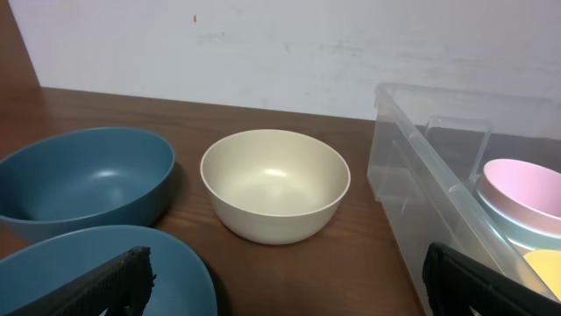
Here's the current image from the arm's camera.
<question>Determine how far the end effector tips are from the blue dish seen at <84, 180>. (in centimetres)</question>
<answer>The straight-line distance between the gripper tips and the blue dish seen at <84, 180> is 36.2cm.</answer>
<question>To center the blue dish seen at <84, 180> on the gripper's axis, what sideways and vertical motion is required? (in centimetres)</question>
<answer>The in-plane displacement from the gripper axis to the blue dish seen at <84, 180> amounts to 25.1cm left and 11.0cm down.</answer>
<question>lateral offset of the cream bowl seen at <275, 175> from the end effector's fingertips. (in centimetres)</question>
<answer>I need to move sideways to line up with the cream bowl seen at <275, 175>, and the move is 1.0cm left.</answer>
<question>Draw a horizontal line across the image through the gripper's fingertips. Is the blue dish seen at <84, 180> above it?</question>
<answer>Yep.</answer>
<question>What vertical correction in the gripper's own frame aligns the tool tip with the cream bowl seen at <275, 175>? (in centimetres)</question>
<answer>The up/down move of the end effector in its own frame that lines it up with the cream bowl seen at <275, 175> is 12.4cm down.</answer>
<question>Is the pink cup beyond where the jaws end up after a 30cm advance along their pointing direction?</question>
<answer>Nope.</answer>
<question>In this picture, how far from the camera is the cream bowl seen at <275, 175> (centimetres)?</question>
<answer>The cream bowl seen at <275, 175> lies at roughly 39.9cm from the camera.</answer>
